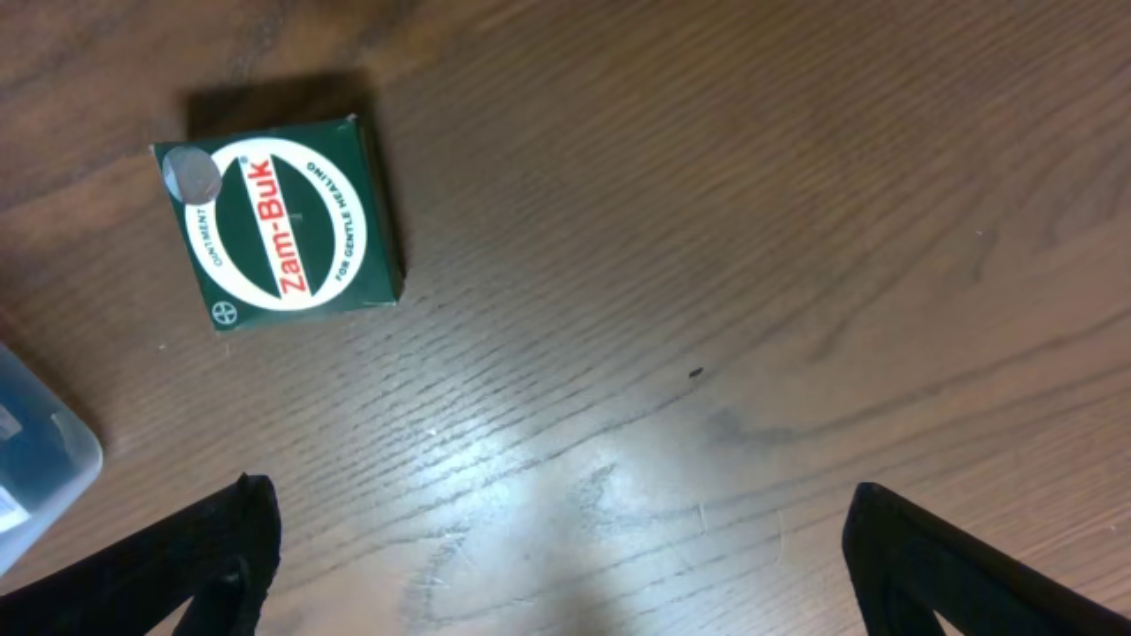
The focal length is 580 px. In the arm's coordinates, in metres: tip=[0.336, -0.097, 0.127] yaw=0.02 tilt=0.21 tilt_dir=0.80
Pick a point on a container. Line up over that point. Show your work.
Container: pixel (48, 444)
Going straight down, the gripper lands at: (509, 304)
Gap right in the image ~ -0.169 m
Gap up in the image ~ -0.044 m
Image right, in the arm's axes = (cos(yaw), sin(yaw)) = (cos(0.02), sin(0.02)) = (1.000, 0.020)
Image up, in the arm's axes = (-sin(yaw), cos(yaw)) = (-0.020, 1.000)
Move = gap right * image right + gap up * image up = -0.169 * (1.000, 0.020) + (-0.044) * (-0.020, 1.000) = (-0.168, -0.047) m
New position = tip + move = (0.336, -0.097) + (-0.168, -0.047) = (0.168, -0.144) m
Distance to move = sqrt((-0.168)**2 + (-0.047)**2) = 0.174 m
Lined up before the move (within 0.02 m)? 0.174 >= 0.02, so no
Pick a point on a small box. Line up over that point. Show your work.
Small box: pixel (288, 239)
Going straight down, the gripper lands at: (509, 304)
Gap right in the image ~ -0.071 m
Gap up in the image ~ 0.031 m
Image right, in the arm's axes = (cos(yaw), sin(yaw)) = (cos(0.02), sin(0.02)) = (1.000, 0.020)
Image up, in the arm's axes = (-sin(yaw), cos(yaw)) = (-0.020, 1.000)
Move = gap right * image right + gap up * image up = -0.071 * (1.000, 0.020) + 0.031 * (-0.020, 1.000) = (-0.072, 0.030) m
New position = tip + move = (0.336, -0.097) + (-0.072, 0.030) = (0.264, -0.067) m
Distance to move = sqrt((-0.072)**2 + 0.030**2) = 0.078 m
Lined up before the move (within 0.02 m)? 0.078 >= 0.02, so no
